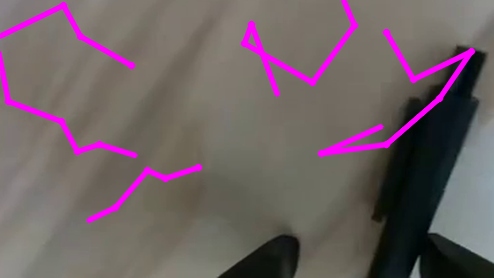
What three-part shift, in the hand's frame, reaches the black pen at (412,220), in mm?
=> right by 12 millimeters / up by 15 millimeters / back by 11 millimeters
